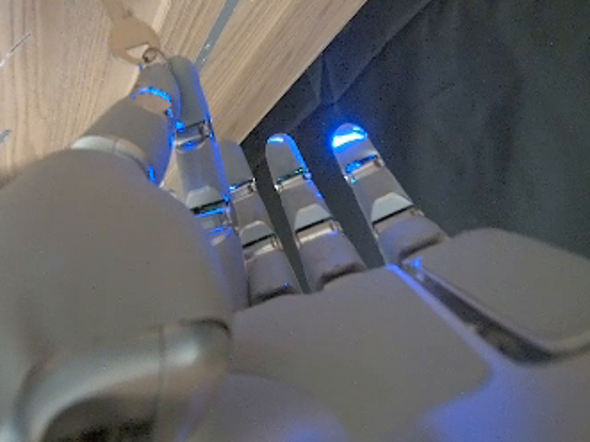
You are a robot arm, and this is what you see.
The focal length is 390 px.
> Could you estimate how far the spot at pixel (x=517, y=177) is from the camera?
a) 93.2 cm
b) 55.2 cm
b
> The spot at pixel (x=478, y=8) is how far from the spot at pixel (x=517, y=177)?
a) 75.6 cm
b) 37.7 cm
c) 18.8 cm
c
> Could you check if the spot at pixel (x=478, y=8) is closer to the camera than 120 cm?
a) Yes
b) No
a
> Judging from the image, how far is the spot at pixel (x=284, y=61) from the spot at pixel (x=268, y=16)?
a) 9.1 cm
b) 13.3 cm
b
